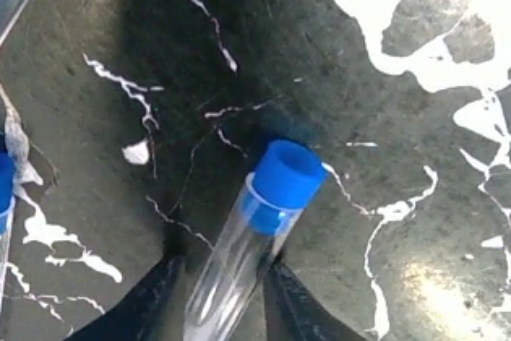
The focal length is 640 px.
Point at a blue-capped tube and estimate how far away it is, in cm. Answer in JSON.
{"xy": [287, 176], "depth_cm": 12.3}
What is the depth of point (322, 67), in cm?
12.2
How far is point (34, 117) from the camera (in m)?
0.129
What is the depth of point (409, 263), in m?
0.149
